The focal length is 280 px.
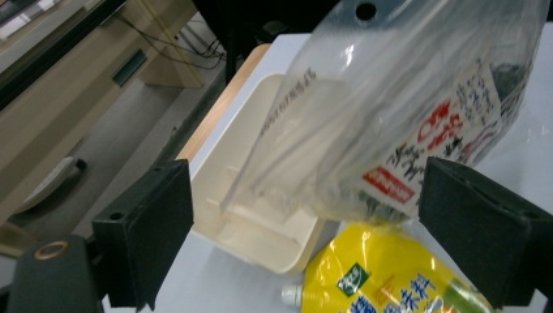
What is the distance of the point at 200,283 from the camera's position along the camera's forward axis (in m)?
0.34

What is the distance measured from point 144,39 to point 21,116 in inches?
24.83

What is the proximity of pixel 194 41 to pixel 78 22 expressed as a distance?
0.83m

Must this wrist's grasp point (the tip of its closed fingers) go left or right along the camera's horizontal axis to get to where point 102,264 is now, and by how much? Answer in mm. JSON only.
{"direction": "left", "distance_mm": 48}

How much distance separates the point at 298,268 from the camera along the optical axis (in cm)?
28.4

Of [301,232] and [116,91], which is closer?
[301,232]

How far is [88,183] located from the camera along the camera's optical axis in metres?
1.55

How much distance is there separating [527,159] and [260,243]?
1.016 feet

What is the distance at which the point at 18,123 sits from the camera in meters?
1.06

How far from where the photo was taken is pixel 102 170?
1.59 m

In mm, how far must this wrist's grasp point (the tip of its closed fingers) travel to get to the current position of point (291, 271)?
195

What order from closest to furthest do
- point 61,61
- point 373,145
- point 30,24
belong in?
point 373,145, point 30,24, point 61,61

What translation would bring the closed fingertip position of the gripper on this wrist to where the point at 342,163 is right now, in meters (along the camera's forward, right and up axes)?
(0.043, 0.027, 0.004)

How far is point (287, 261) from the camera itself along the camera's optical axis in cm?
32.2

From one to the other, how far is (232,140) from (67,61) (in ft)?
3.88

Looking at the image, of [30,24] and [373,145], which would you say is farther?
[30,24]

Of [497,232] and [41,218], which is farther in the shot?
[41,218]

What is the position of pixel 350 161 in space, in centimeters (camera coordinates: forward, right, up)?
(15.5, 4.0, -0.2)

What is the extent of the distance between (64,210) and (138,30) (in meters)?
1.02

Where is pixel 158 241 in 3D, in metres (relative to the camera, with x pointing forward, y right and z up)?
(0.075, -0.031, -0.023)

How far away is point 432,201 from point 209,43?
1.89 metres

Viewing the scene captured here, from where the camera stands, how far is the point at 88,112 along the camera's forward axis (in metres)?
1.25

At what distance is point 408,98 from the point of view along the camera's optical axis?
5.54 inches

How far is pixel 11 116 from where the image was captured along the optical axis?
1.04 metres

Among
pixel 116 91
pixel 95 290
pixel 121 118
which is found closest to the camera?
pixel 95 290

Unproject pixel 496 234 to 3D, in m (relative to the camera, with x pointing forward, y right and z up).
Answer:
(0.066, 0.051, -0.018)

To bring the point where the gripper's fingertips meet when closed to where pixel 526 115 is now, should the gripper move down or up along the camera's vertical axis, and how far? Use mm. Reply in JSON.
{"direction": "up", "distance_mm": 56}
